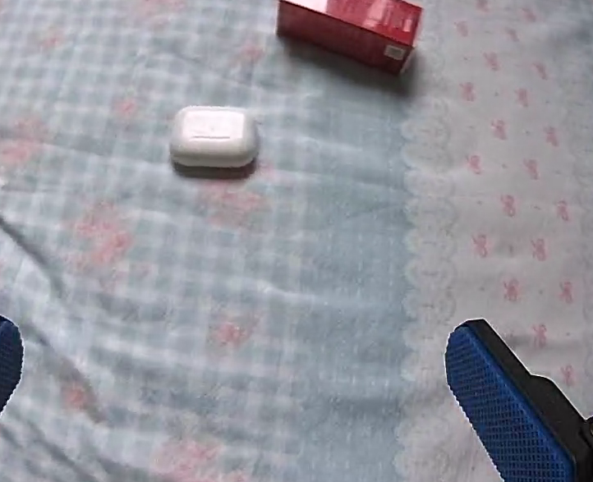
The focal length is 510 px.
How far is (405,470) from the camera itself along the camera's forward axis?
11.60 inches

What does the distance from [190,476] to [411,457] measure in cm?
13.7

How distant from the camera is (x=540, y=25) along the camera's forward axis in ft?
1.285

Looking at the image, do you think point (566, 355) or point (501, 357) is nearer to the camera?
point (501, 357)

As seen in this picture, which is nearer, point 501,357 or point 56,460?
point 501,357

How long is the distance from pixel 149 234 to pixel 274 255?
0.274ft

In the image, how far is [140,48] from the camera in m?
0.356

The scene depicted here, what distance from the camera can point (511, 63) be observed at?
1.242 ft

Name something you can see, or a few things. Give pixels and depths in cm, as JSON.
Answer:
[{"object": "red carton", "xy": [349, 20], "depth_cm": 33.4}, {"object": "bed", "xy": [154, 300], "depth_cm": 31.2}, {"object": "white case", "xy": [213, 138], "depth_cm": 32.7}]

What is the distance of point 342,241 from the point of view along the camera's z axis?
33.3cm

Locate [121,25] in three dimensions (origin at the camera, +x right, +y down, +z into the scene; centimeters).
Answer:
(-13.8, -17.0, 36.0)

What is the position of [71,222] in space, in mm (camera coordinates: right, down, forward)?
(-152, -10, 320)

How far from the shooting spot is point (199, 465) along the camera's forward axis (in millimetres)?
285

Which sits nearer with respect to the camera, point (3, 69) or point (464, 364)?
point (464, 364)

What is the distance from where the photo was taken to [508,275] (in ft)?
1.102

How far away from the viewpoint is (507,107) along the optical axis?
1.208ft

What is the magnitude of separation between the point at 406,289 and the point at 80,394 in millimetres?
220

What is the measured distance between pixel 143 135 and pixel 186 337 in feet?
0.474
